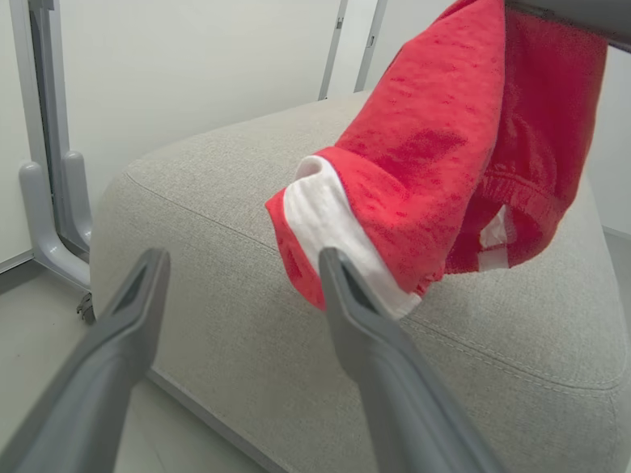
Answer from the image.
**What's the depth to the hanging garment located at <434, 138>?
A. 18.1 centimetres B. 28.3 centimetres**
A

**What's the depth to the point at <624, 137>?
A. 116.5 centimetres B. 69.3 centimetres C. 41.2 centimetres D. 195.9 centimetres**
A

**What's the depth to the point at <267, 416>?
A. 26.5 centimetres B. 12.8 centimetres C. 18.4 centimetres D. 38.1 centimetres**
D

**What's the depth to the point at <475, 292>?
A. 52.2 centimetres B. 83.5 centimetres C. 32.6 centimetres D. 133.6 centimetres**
C

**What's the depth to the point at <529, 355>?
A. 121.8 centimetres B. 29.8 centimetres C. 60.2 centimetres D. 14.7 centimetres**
B

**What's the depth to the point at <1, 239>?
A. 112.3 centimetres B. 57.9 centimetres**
B

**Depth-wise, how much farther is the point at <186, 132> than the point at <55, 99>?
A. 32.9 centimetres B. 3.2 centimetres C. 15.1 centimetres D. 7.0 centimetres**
A

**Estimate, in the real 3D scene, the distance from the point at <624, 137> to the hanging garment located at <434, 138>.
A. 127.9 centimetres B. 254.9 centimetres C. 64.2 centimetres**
A

